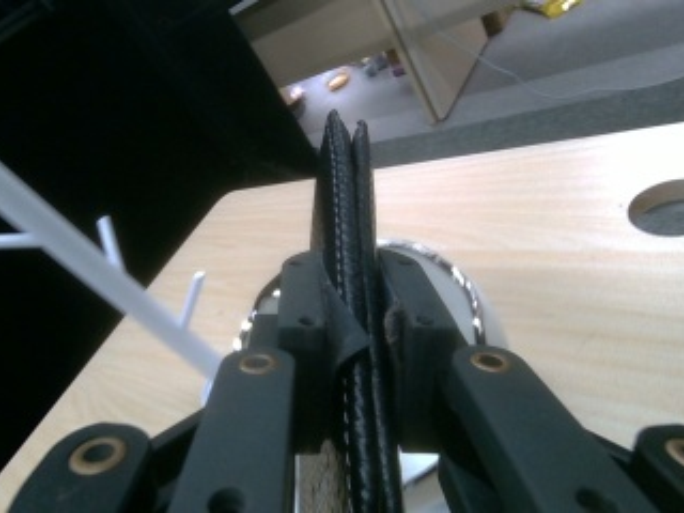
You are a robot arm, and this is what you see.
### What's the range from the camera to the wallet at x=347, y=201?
11.8 centimeters

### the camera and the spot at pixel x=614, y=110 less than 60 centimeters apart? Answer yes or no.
No

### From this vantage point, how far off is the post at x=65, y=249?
27.0 centimeters

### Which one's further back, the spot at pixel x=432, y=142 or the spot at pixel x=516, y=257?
The spot at pixel x=432, y=142

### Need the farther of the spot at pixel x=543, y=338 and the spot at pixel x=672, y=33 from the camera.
The spot at pixel x=672, y=33

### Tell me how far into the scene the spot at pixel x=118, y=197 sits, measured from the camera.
109.0 centimeters

